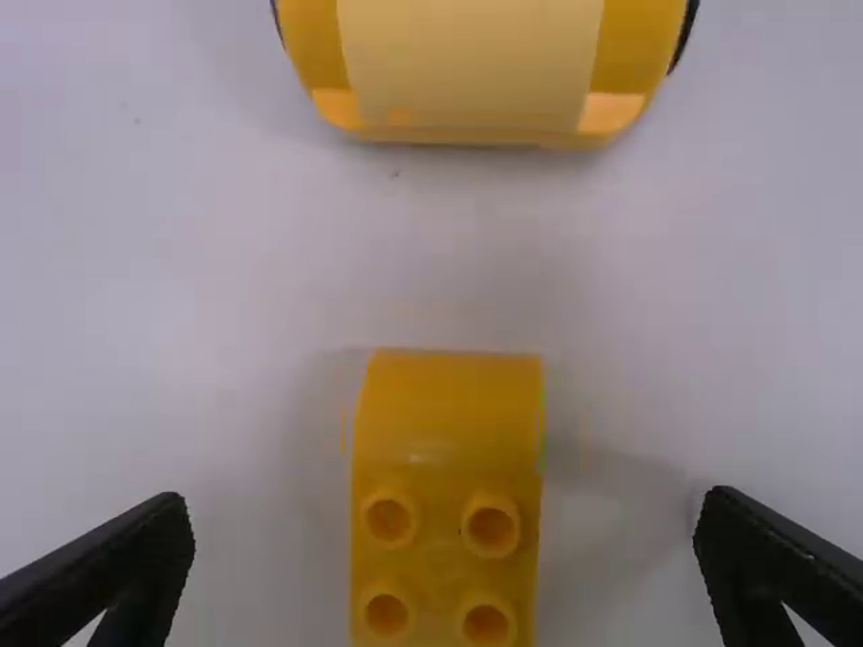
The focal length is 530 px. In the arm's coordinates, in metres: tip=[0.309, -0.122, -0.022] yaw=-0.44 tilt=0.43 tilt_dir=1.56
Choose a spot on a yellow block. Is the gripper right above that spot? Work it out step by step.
Yellow block: pixel (448, 425)
Going straight down, the gripper lands at: (445, 519)
Gap right in the image ≈ 0.003 m
Gap up in the image ≈ 0.020 m
Image right, in the arm's axes = (cos(yaw), sin(yaw)) = (cos(-0.44), sin(-0.44)) = (0.905, -0.426)
Image up, in the arm's axes = (-sin(yaw), cos(yaw)) = (0.426, 0.905)
Move = gap right * image right + gap up * image up = 0.003 * (0.905, -0.426) + 0.020 * (0.426, 0.905) = (0.011, 0.017) m
Target = tip + move = (0.309, -0.122) + (0.011, 0.017) = (0.320, -0.105) m
Length of the move = sqrt(0.011^2 + 0.017^2) = 0.02025 m
Lined up (within 0.02 m)? 0.02025 >= 0.02, so no
